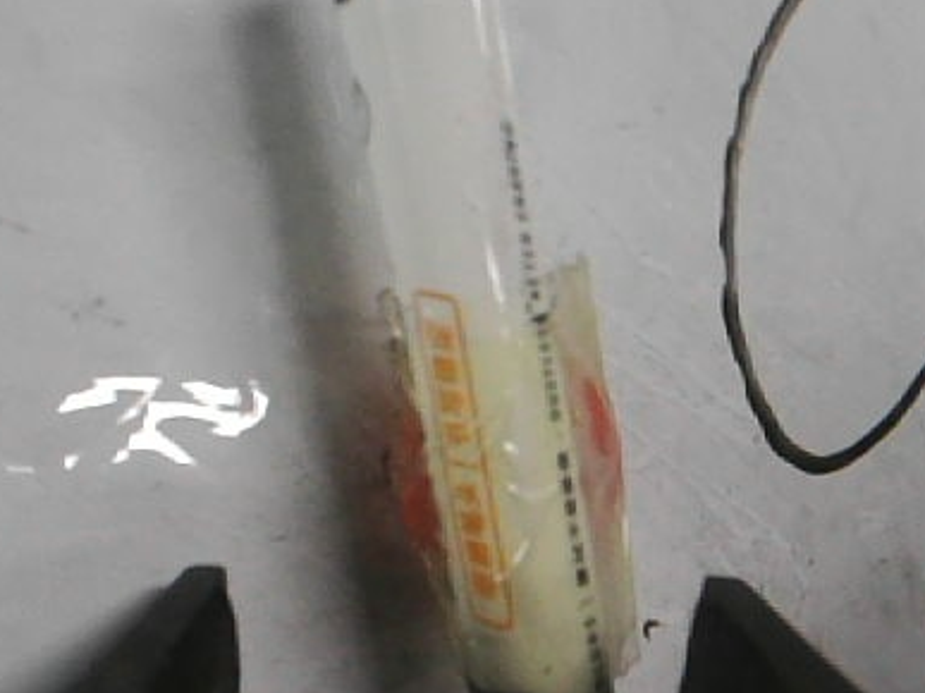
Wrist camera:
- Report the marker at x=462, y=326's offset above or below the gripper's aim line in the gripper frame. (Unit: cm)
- 3.3 centimeters up
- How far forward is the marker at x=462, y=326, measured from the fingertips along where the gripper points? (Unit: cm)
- about 0.6 centimeters
